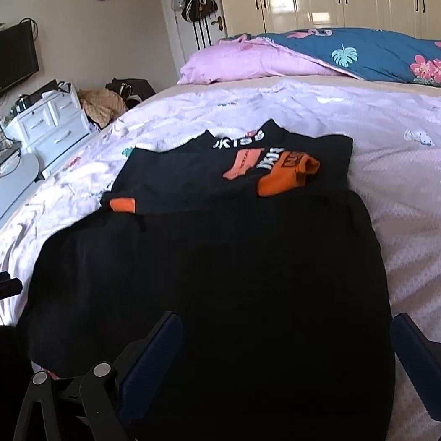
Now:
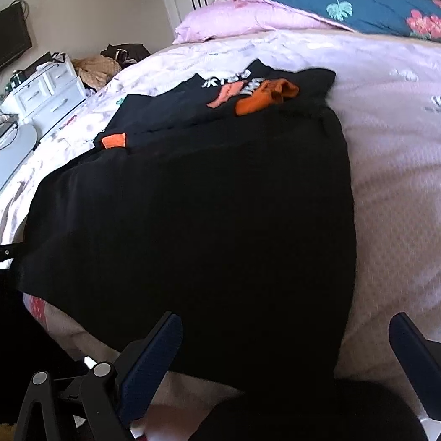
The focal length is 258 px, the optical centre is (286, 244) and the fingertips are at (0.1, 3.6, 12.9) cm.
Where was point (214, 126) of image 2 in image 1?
[233, 207]
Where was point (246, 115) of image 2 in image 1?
[269, 197]
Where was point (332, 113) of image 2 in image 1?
[359, 200]
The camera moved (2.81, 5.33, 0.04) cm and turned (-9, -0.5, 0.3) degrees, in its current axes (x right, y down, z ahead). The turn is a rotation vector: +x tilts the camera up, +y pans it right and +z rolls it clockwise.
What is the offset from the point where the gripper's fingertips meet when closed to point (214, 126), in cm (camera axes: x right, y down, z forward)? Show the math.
Match in image 1: (233, 207)
Lens distortion: too large to triangulate
Estimated depth ≈ 26.5 cm
Right of the camera ≈ -8.3 cm
Down from the camera ≈ -13.4 cm
Offset = (right, down, depth) - fingertips = (-8.3, -13.4, 26.5) - (0.1, 3.6, 12.9) = (-8.4, -17.0, 13.6) cm
Would the fingertips close on that exact spot? no
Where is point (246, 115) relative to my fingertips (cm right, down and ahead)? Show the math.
Match in image 1: (269, 197)
Lens distortion: too large to triangulate
Estimated depth ≈ 26.4 cm
Right of the camera ≈ -4.5 cm
Down from the camera ≈ -14.6 cm
Offset = (right, down, depth) - fingertips = (-4.5, -14.6, 26.4) - (0.1, 3.6, 12.9) = (-4.6, -18.2, 13.5) cm
Would the fingertips close on that exact spot? no
